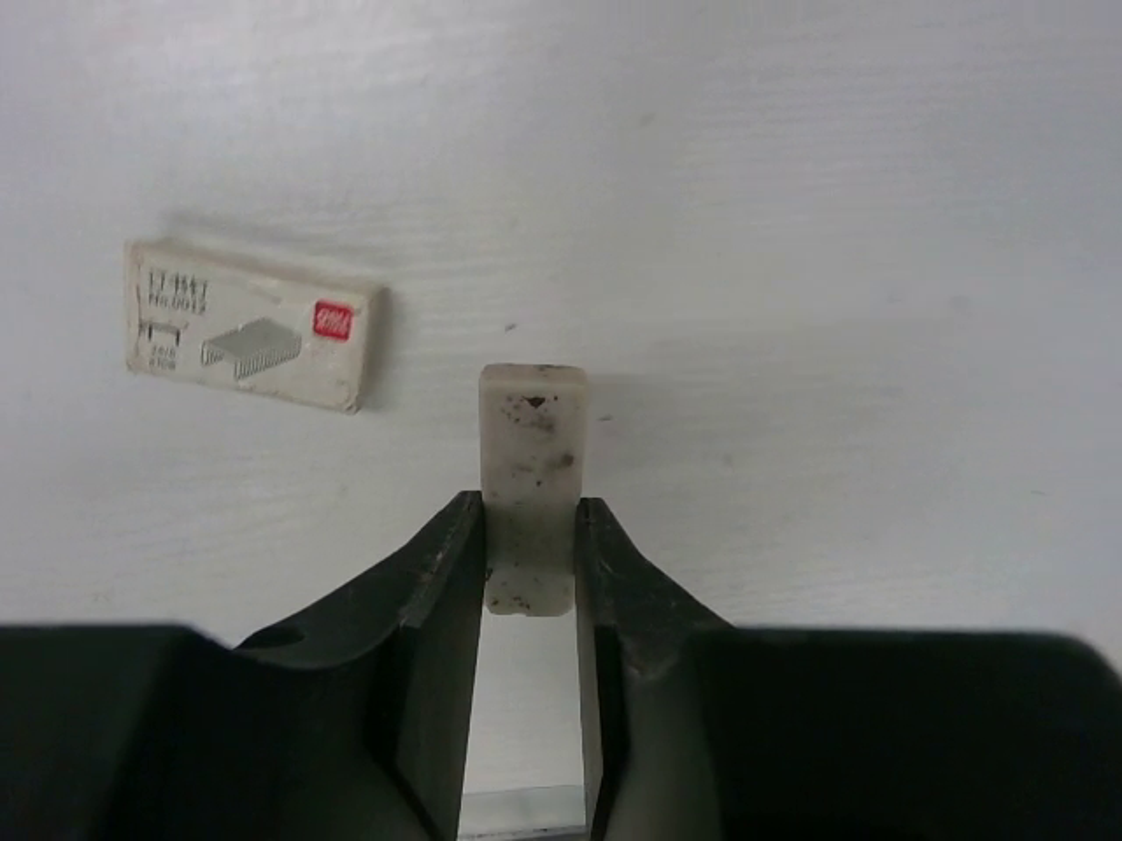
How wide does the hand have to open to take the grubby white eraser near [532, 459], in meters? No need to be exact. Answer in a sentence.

Width-wise, the grubby white eraser near [532, 459] comes in at 0.02 m.

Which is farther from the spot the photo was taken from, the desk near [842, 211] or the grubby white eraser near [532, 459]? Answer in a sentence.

Comparing how far the desk near [842, 211] and the grubby white eraser near [532, 459] are from the camera, the farther is the desk.

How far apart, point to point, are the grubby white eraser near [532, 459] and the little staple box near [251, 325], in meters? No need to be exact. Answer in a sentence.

Between the grubby white eraser near [532, 459] and the little staple box near [251, 325], the distance is 0.07 m.

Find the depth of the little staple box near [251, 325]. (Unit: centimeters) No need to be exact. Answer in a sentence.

In camera coordinates, the little staple box near [251, 325] has a depth of 15 cm.

